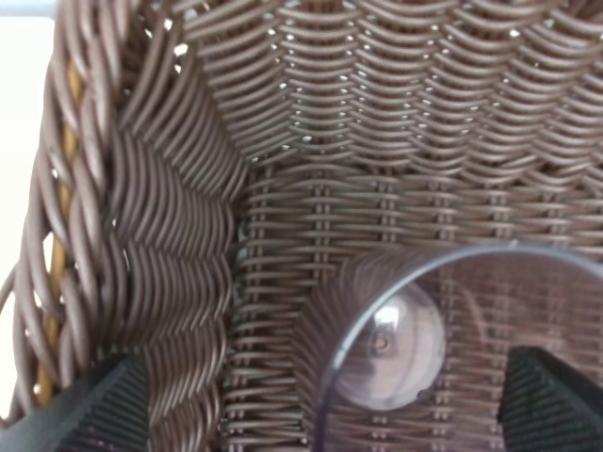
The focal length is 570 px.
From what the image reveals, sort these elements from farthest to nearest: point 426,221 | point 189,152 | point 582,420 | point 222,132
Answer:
point 426,221 → point 222,132 → point 189,152 → point 582,420

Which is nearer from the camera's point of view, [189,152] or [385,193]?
[189,152]

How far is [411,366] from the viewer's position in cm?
20.2

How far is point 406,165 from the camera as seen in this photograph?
0.21 metres

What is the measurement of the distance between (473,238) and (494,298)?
2.3 cm

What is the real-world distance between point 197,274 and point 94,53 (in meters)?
0.07

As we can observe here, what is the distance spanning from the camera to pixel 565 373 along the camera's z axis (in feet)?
0.35

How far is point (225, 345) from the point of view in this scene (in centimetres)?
19.4

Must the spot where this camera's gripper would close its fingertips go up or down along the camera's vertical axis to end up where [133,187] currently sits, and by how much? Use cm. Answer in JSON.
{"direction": "up", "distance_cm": 3.9}

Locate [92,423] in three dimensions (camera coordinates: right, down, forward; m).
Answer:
(-0.035, 0.032, 0.094)

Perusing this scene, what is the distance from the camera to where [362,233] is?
20.5 cm

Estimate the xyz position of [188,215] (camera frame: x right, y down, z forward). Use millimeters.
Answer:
(-33, -4, 162)

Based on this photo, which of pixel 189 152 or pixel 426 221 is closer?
pixel 189 152

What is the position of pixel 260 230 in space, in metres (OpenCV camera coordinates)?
(-0.017, 0.000, 0.203)

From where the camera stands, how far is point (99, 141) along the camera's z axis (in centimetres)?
11.6

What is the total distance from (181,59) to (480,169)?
0.372 ft

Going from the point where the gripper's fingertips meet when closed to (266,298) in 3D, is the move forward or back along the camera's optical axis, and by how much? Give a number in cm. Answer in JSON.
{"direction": "forward", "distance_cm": 7.7}

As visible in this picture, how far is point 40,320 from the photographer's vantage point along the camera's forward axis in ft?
0.35

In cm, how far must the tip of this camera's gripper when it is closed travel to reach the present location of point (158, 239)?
5.2

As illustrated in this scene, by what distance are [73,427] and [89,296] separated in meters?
0.03

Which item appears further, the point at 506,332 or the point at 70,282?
the point at 506,332

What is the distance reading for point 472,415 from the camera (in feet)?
0.66

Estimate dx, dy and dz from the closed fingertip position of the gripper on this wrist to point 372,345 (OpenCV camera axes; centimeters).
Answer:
(2.0, 1.1, 7.7)

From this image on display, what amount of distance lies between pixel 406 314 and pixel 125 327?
0.11 metres

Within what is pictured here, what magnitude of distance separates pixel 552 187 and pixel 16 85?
191 mm

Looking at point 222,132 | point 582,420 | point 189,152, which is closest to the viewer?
point 582,420

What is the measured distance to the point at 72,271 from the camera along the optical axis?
11.1 cm
